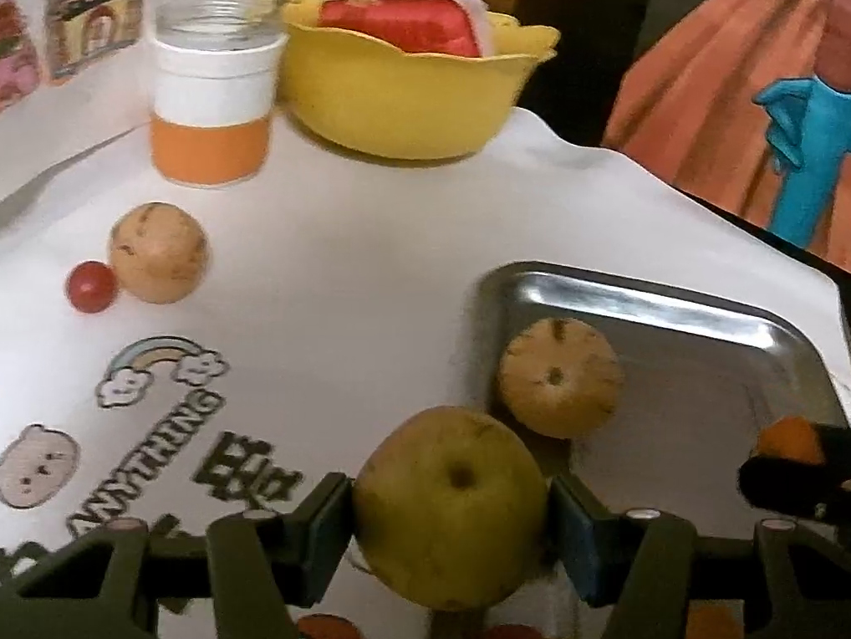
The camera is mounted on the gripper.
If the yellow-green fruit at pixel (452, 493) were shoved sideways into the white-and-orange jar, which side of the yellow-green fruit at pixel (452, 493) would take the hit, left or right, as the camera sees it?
left
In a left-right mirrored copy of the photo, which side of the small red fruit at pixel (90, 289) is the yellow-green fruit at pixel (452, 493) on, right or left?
left
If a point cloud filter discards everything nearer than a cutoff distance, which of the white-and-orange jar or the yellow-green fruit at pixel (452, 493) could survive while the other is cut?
the white-and-orange jar
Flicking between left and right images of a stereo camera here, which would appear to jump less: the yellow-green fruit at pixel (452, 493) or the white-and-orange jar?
the white-and-orange jar
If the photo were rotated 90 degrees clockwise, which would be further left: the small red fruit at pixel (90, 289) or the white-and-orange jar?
the small red fruit
